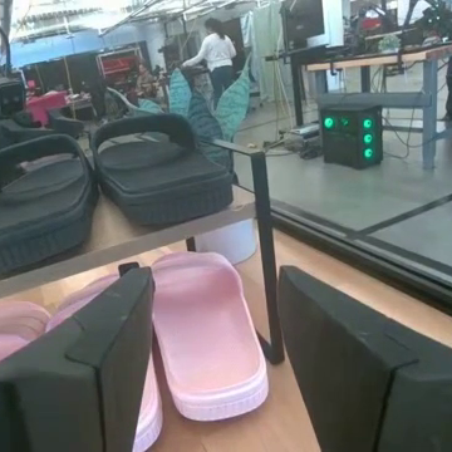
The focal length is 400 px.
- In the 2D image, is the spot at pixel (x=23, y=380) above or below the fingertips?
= below
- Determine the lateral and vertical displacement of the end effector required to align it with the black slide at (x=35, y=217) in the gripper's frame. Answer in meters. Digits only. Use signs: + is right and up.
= (-0.095, -0.024)
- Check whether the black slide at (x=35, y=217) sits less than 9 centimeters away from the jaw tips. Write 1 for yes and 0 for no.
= 0
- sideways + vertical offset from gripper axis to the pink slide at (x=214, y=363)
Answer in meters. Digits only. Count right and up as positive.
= (0.017, -0.156)
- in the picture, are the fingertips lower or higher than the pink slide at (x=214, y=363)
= higher
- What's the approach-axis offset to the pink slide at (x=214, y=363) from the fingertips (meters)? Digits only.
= 0.161
